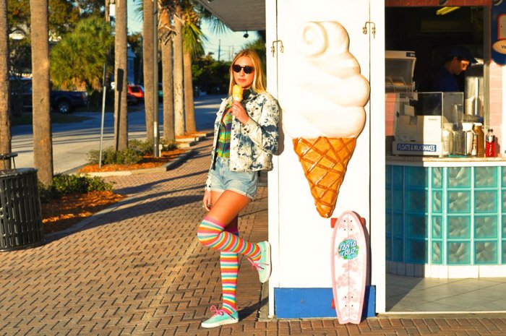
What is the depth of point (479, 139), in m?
7.824
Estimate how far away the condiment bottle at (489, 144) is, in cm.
773.8
